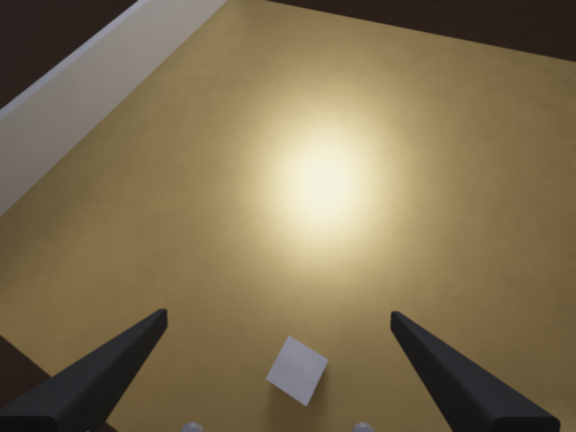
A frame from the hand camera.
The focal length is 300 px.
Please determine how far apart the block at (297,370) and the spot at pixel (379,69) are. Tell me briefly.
Estimated: 54.8 cm.
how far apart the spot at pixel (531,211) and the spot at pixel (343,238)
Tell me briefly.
Roughly 26.3 cm.
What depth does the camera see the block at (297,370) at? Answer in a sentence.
I'd estimate 31.3 cm.
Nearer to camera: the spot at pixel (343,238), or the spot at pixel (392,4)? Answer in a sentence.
The spot at pixel (343,238) sits closer.
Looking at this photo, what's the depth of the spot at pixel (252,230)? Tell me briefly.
44.8 cm.
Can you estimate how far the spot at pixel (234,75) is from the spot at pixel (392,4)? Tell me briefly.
About 229.6 cm, straight-line.
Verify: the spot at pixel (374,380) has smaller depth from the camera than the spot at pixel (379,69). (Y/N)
Y
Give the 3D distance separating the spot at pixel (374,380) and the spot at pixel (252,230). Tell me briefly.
Around 24.5 cm.
